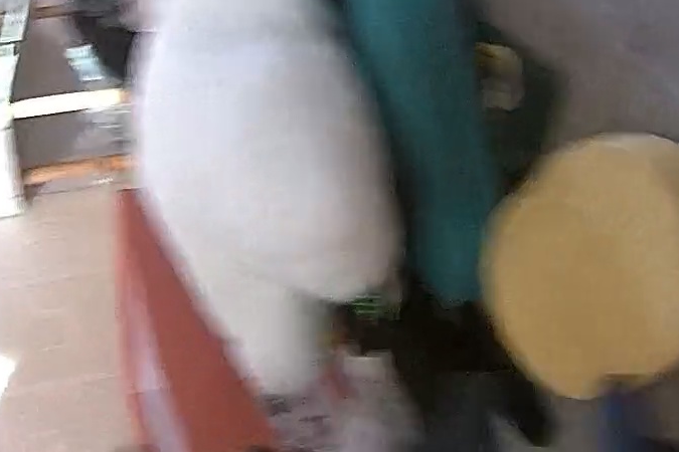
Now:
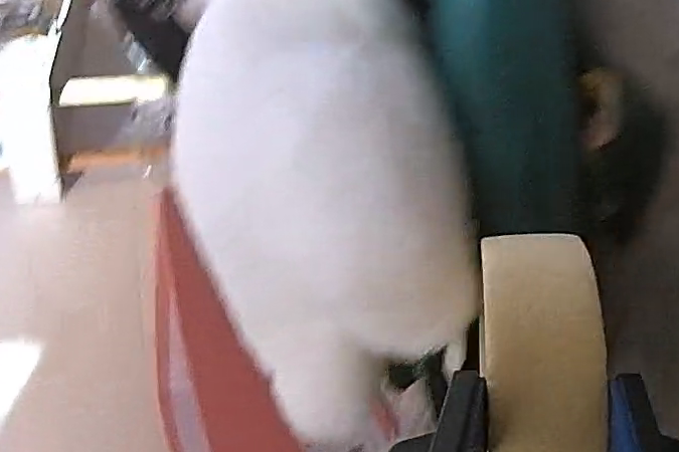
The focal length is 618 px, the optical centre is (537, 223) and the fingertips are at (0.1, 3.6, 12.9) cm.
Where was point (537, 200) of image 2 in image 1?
[449, 156]
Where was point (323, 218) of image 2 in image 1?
[269, 192]
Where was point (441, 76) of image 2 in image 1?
[360, 59]
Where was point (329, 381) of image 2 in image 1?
[279, 339]
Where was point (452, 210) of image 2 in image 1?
[376, 172]
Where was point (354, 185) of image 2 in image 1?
[292, 160]
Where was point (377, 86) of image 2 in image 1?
[308, 73]
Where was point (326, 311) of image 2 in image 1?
[272, 275]
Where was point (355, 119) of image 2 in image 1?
[291, 103]
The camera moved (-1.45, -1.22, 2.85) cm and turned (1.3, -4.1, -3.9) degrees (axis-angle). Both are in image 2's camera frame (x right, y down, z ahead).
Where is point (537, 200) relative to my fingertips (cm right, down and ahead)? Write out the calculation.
Same point in image 1: (449, 156)
Lens distortion: small
Without the rotation = (449, 156) rotated by (-1.3, 4.1, 3.9) degrees = (498, 166)
Shift in x = 498 − 537 = -39 px
Pixels from centre = 498 − 537 = -39 px
Depth = (focal length × move right − pixels from centre × move ahead) ÷ shift = (618 × (-1.45) − (-39) × 2.85) ÷ (-39) = (-896.1 − (-111.15)) ÷ (-39) = -784.95 ÷ (-39) = 20.1 cm
Right of the camera = (x − centre x) × depth ÷ focal length = (537 − 537) × 20.1 ÷ 618 = 0.0 cm
Down from the camera = (y − centre y) × depth ÷ focal length = (200 − 223) × 20.1 ÷ 618 = -0.7 cm
From the fingertips = (right, down, depth) − fingertips = (0.0, -0.7, 20.1) − (0.1, 3.6, 12.9) = (-0.1, -4.3, 7.2) cm
Between the fingers? no
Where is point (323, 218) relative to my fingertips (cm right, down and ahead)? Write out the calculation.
Same point in image 1: (269, 192)
Lens distortion: too large to triangulate
Depth by eye ≈ 16.2 cm
Right of the camera ≈ -5.8 cm
Down from the camera ≈ -0.1 cm
From the fingertips = (right, down, depth) − fingertips = (-5.8, -0.1, 16.2) − (0.1, 3.6, 12.9) = (-5.9, -3.7, 3.3) cm
Between the fingers? no
